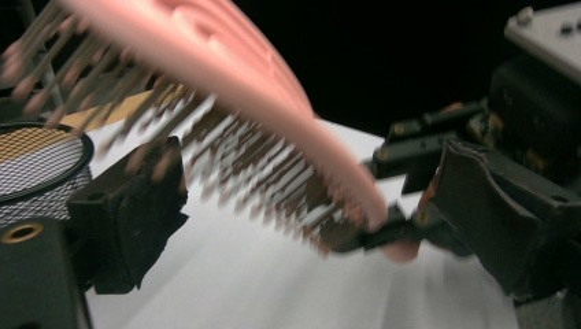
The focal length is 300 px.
[request] depth check: point <509, 199> beyond point <422, 314>?
[reply] no
[request] I want to know how far point <526, 250> is from the camera.
[reply] Seen from the camera, point <526, 250> lies at a depth of 6.5 cm.
[request] Which of point <126, 178> and point <192, 313> is at the front, depth-wise?
[reply] Between point <126, 178> and point <192, 313>, the lens is nearest to point <126, 178>.
[request] I'd like the distance from the camera to point <336, 221>.
[reply] The depth of point <336, 221> is 13.5 cm.
[request] Please tell me the depth of point <30, 140> as seen from the camera.
[reply] In this image, the depth of point <30, 140> is roughly 20.4 cm.
